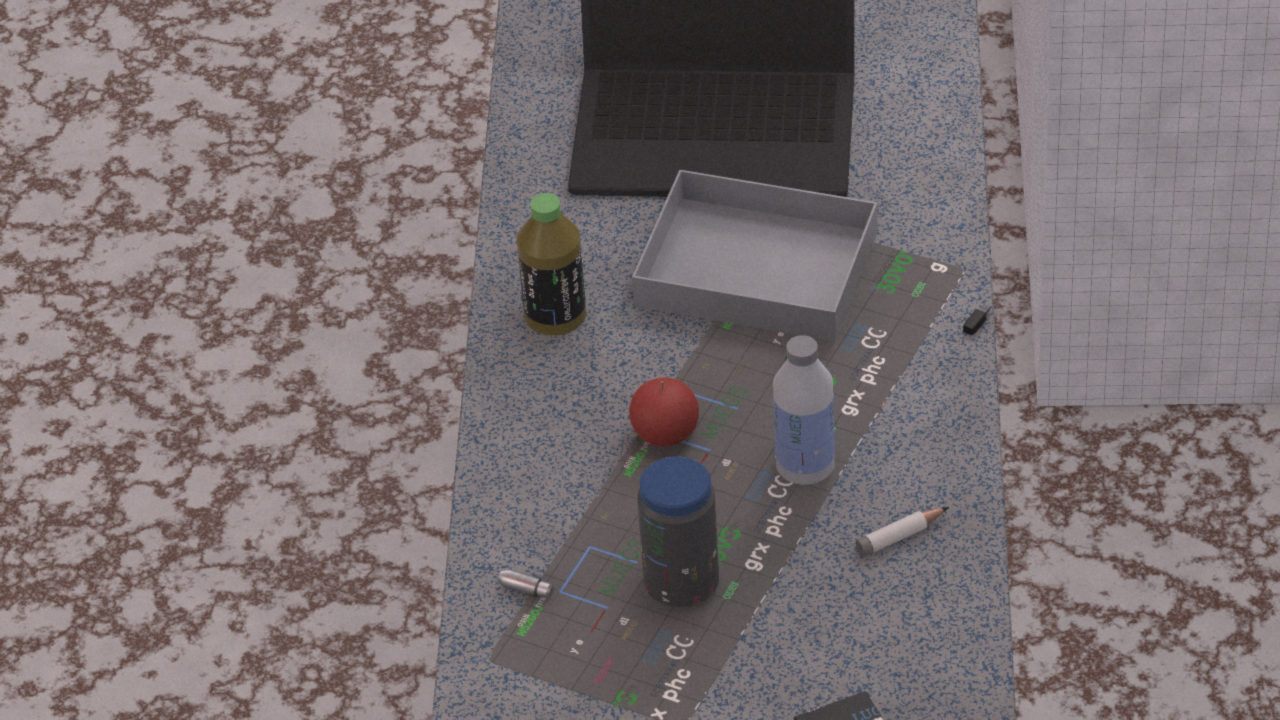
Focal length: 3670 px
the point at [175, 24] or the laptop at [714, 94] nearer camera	the laptop at [714, 94]
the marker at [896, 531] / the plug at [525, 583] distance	36 cm
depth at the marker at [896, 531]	356 cm
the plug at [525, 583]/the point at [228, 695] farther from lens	the point at [228, 695]
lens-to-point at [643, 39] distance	406 cm
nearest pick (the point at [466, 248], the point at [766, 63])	the point at [766, 63]
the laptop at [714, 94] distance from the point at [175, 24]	164 cm
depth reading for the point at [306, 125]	530 cm
